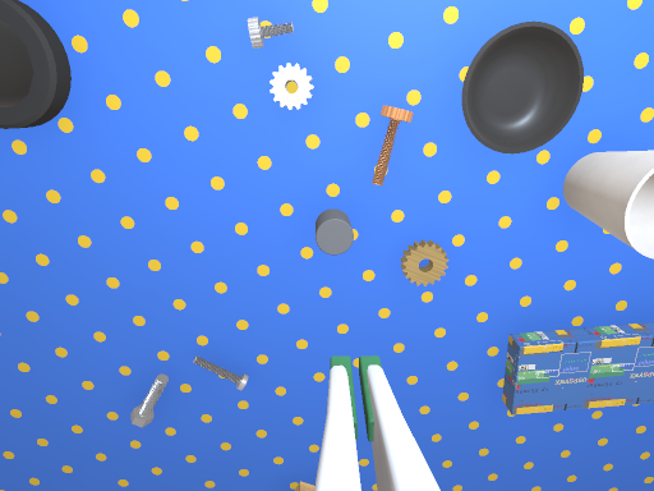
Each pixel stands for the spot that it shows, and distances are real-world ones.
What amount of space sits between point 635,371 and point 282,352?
1.134ft

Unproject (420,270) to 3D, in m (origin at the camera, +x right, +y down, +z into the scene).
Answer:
(0.084, 0.022, 0.339)

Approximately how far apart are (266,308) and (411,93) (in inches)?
8.88

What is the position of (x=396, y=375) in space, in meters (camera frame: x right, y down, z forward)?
(0.072, 0.133, 0.390)

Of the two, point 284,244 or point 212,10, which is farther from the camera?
point 284,244

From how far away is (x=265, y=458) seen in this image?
42.3 centimetres

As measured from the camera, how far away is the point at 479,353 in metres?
0.384

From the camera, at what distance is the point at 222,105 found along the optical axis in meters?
0.295

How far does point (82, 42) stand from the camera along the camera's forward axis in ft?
0.909

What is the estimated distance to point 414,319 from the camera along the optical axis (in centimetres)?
36.7

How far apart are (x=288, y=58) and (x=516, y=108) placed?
0.599 feet

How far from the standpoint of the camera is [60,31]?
0.899 ft

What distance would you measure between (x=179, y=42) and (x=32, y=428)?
413 millimetres

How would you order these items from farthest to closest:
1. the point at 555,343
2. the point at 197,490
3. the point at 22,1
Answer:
1. the point at 197,490
2. the point at 555,343
3. the point at 22,1

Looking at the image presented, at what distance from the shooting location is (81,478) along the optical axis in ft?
1.391

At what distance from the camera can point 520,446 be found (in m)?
0.430

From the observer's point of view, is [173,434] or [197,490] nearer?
[173,434]
